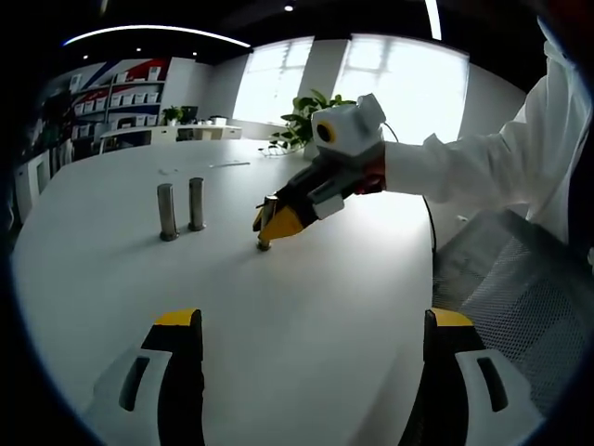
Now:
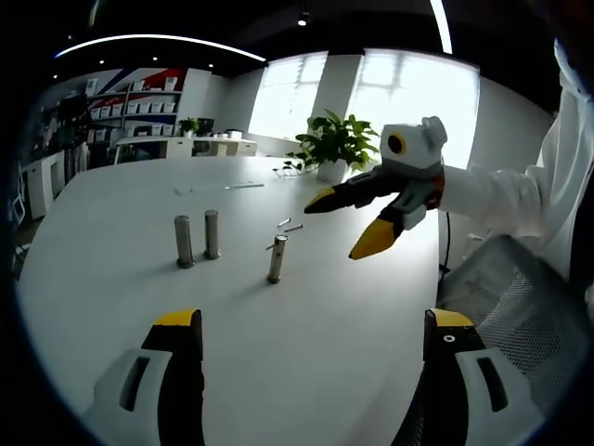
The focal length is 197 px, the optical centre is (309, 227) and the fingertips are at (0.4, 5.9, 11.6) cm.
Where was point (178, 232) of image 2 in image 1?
[161, 203]
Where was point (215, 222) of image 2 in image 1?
[200, 191]
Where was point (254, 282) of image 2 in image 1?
[243, 250]
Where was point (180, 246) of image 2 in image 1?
[163, 218]
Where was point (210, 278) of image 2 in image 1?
[195, 249]
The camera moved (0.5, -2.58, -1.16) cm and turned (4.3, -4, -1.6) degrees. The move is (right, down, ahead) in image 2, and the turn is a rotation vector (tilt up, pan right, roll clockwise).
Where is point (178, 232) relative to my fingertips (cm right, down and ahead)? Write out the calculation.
Same point in image 1: (161, 203)
Lens distortion: too large to triangulate
Depth ≈ 19.6 cm
Right of the camera ≈ -15.5 cm
Down from the camera ≈ 0.6 cm
Offset = (right, down, depth) − fingertips = (-15.5, 0.6, 19.6) − (0.4, 5.9, 11.6) = (-15.9, -5.3, 8.0) cm
Between the fingers? no
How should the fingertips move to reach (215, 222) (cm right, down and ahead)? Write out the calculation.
Same point in image 1: (200, 191)
Lens distortion: too large to triangulate
Depth ≈ 23.2 cm
Right of the camera ≈ -11.9 cm
Down from the camera ≈ -0.6 cm
Offset = (right, down, depth) − fingertips = (-11.9, -0.6, 23.2) − (0.4, 5.9, 11.6) = (-12.3, -6.5, 11.6) cm
Between the fingers? no
